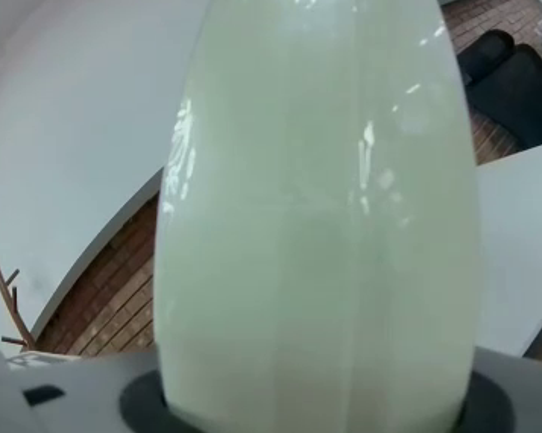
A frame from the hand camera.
The spot at (349, 107) — depth in centimeters?
Answer:
The depth is 5.7 centimetres.
Does the spot near (319, 210) lie farther from the camera than the spot at (119, 53)?
Answer:
no
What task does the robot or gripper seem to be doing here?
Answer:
It's hard to say from one frame, but it may be handling or moving in close to something, with a big pale green glossy shape right in front of the camera.
What's the depth to the spot at (393, 243) in centimeters?
Answer:
Looks like 5.2 centimetres.
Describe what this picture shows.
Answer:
A large, smooth, pale green glossy shape fills the middle of the view, with white surfaces, brownish plank or brick-like flooring and something black at the upper right behind it.
Estimate how far from the lens the spot at (427, 313) is. I need it in centimeters.
Answer:
Maybe 4.8 centimetres.
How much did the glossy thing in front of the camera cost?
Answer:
Can't tell from a photo.
